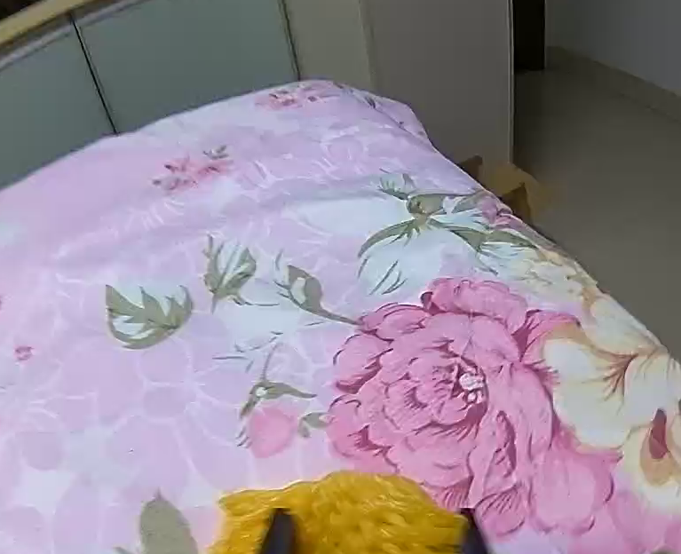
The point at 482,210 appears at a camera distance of 20.4 cm.
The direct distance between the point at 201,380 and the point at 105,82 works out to 90.9 cm.
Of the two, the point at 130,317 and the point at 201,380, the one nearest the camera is the point at 201,380.
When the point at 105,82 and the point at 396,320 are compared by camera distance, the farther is the point at 105,82.
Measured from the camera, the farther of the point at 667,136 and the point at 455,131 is the point at 667,136.
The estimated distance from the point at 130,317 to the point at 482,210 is 13.5 cm.
